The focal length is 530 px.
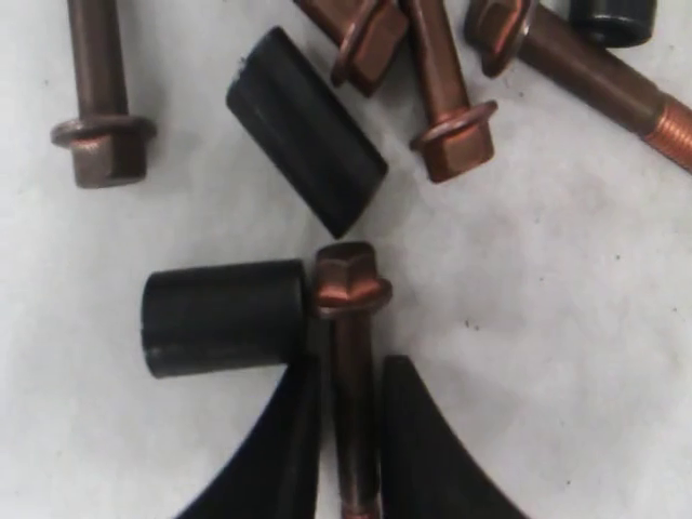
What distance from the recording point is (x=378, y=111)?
0.373 ft

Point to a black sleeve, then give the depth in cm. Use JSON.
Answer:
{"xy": [222, 316], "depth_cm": 10.1}

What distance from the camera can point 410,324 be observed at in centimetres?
12.0

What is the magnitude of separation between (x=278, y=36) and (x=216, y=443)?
0.286 ft

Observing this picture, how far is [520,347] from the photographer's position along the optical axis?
12.3cm

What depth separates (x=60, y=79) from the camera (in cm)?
10.6

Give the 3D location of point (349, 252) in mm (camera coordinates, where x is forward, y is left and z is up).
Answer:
(105, -1, -3)

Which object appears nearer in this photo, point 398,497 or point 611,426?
point 398,497

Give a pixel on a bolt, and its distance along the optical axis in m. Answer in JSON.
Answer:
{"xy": [349, 288], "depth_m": 0.101}

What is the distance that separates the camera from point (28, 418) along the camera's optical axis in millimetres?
115

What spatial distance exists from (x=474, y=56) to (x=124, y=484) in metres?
0.120

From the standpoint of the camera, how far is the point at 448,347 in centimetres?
12.2

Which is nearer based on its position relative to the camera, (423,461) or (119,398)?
(423,461)

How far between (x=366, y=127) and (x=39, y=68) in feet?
0.215

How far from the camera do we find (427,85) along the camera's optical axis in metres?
0.104

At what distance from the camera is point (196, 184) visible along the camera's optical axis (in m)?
0.111

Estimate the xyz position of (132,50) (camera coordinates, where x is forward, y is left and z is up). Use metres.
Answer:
(0.107, 0.042, 0.037)
